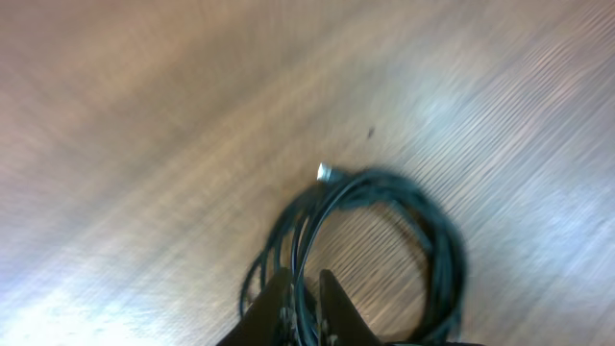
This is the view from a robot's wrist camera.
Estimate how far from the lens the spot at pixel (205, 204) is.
about 7.3 inches
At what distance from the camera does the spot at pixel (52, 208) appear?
about 6.8 inches
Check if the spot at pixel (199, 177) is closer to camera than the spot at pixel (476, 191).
yes
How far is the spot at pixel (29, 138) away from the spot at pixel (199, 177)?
about 3.8 inches
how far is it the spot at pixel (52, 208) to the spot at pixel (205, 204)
about 3.3 inches
